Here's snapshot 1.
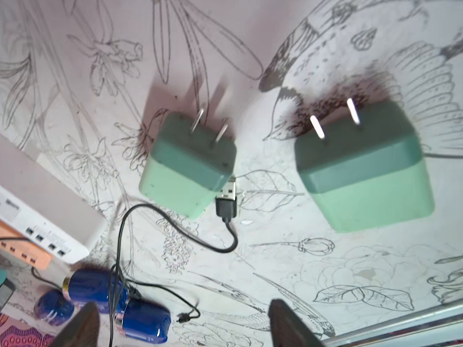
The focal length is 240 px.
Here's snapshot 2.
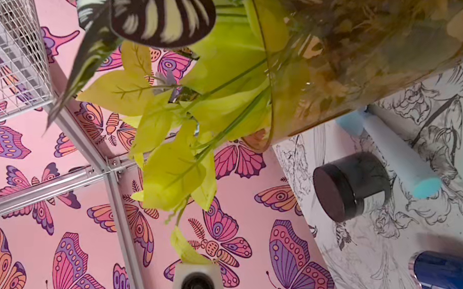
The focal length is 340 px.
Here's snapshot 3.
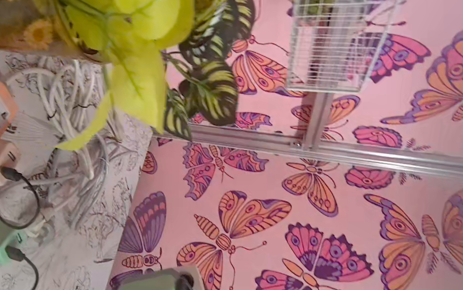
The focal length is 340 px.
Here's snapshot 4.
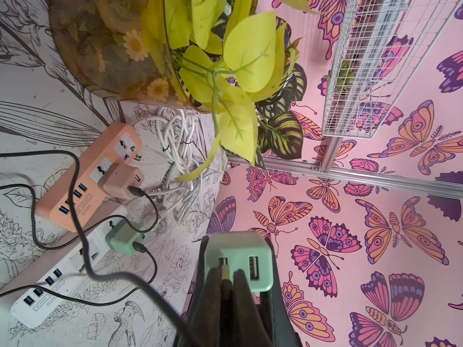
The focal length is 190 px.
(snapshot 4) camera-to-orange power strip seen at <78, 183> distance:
24.6 cm.
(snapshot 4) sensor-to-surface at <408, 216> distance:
67.9 cm.
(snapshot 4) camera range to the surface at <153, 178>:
42.4 cm.
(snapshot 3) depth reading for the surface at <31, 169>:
43.1 cm.
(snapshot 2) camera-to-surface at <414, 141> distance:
38.1 cm.
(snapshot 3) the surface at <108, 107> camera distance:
19.6 cm.
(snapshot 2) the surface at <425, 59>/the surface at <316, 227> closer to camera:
The surface at <425, 59>.
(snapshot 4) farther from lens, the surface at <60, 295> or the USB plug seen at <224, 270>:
The surface at <60, 295>.
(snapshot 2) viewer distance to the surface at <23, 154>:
67.3 cm.
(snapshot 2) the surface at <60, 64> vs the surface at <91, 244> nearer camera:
The surface at <60, 64>.
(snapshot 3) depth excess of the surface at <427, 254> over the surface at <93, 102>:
23.2 cm.
